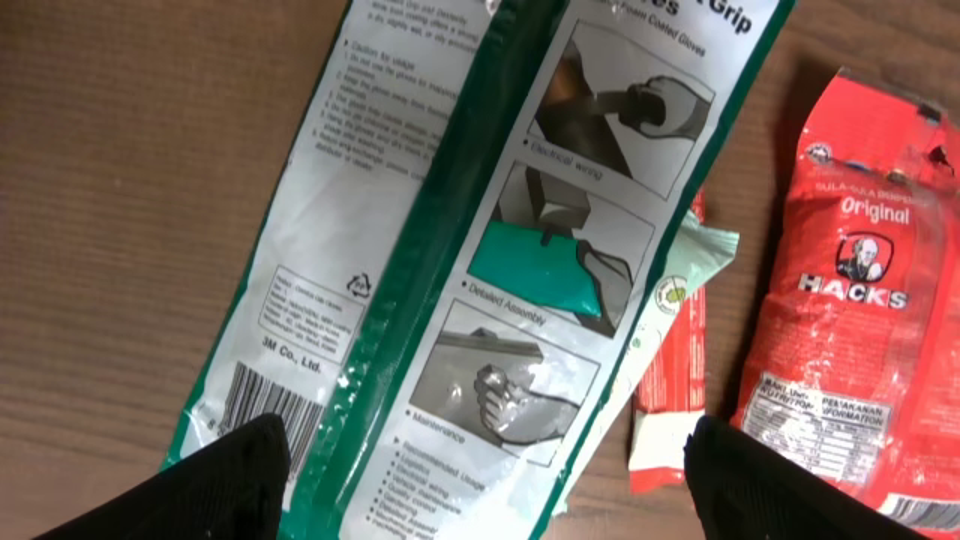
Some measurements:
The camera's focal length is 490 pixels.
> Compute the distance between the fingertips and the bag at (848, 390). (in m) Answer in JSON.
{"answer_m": 0.147}
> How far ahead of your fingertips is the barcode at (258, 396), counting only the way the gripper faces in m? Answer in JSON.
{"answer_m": 0.057}
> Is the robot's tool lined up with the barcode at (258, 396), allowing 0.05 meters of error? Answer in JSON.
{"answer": false}
